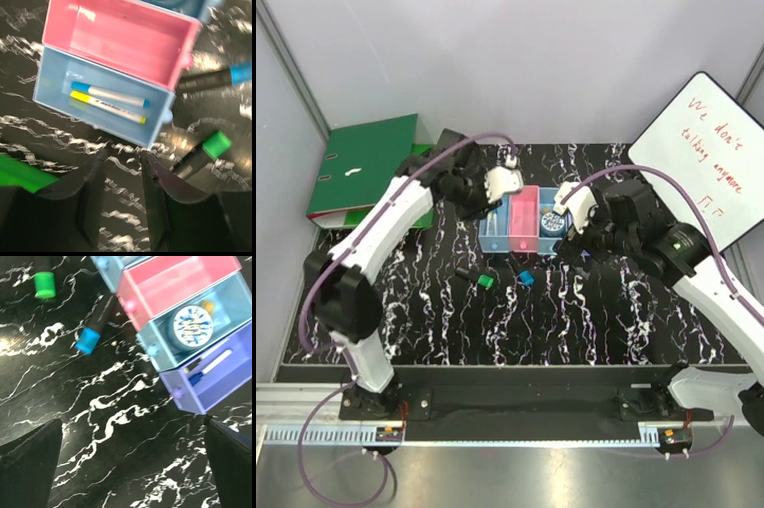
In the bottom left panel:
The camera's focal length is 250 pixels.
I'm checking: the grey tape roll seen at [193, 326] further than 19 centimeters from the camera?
Yes.
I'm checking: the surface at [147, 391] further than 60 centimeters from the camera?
No.
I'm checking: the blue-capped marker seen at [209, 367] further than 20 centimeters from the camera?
Yes.
